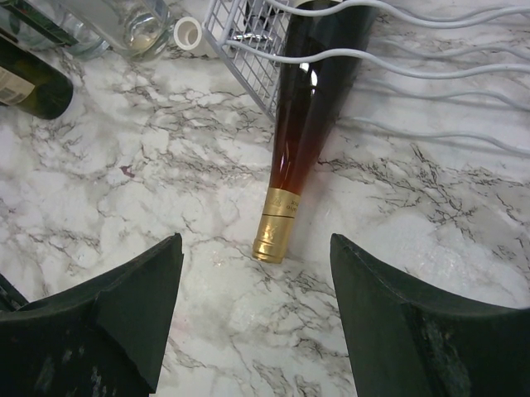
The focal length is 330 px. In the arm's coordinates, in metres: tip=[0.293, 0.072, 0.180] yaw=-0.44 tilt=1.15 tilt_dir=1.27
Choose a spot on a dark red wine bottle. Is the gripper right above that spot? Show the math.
Dark red wine bottle: at (310, 108)
Going straight down, the gripper lands at: (318, 265)
Gap right in the image ≈ 0.012 m (measured in the arm's xy plane; from this camera angle, the point appears left of the landing spot)
Gap up in the image ≈ 0.125 m
Image right, in the arm's axes = (cos(yaw), sin(yaw)) = (cos(-0.44), sin(-0.44)) = (0.905, -0.426)
Image up, in the arm's axes = (-sin(yaw), cos(yaw)) = (0.426, 0.905)
Move = gap right · image right + gap up · image up = 0.012 · (0.905, -0.426) + 0.125 · (0.426, 0.905) = (0.064, 0.108) m
New position = tip + move = (0.293, 0.072) + (0.064, 0.108) = (0.357, 0.180) m
Length of the move = √(0.064² + 0.108²) = 0.126 m
Lined up (within 0.02 m)? 0.126 ≥ 0.02, so no
